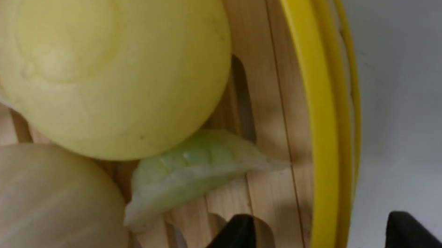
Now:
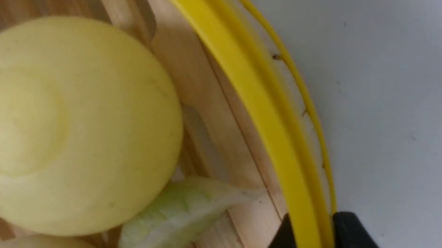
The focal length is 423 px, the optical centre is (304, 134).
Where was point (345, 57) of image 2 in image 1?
[363, 24]
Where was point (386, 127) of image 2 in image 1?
[414, 103]
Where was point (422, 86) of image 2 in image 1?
out of view
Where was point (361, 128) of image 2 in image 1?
[385, 105]
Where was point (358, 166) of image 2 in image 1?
[385, 149]
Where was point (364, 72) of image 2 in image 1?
[385, 40]
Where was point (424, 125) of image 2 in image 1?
out of view
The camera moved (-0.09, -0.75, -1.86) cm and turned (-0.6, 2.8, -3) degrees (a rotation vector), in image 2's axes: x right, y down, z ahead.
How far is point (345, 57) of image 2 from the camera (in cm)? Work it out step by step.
Match in image 1: (363, 24)
Lens distortion: small
Without the rotation = (363, 24) rotated by (0.6, -2.8, 3) degrees = (348, 23)
Shift in y = 23 - 57 = -34 px
Pixels from centre = 23 - 134 = -111 px
Depth = (focal length · move down - pixels from centre · move ahead) / shift = (423 · (-0.75) - (-111) · (-1.86)) / (-34) = (-317.25 - 206.46) / (-34) = -523.71 / (-34) = 15.4 cm
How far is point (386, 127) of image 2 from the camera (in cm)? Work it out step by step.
Match in image 1: (414, 103)
Lens distortion: small
Without the rotation = (414, 103) rotated by (0.6, -2.8, 3) degrees = (394, 104)
Shift in y = 104 - 127 = -23 px
Pixels from centre = 104 - 134 = -30 px
Depth = (focal length · move down - pixels from centre · move ahead) / shift = (423 · (-0.75) - (-30) · (-1.86)) / (-23) = (-317.25 - 55.8) / (-23) = -373.05 / (-23) = 16.2 cm
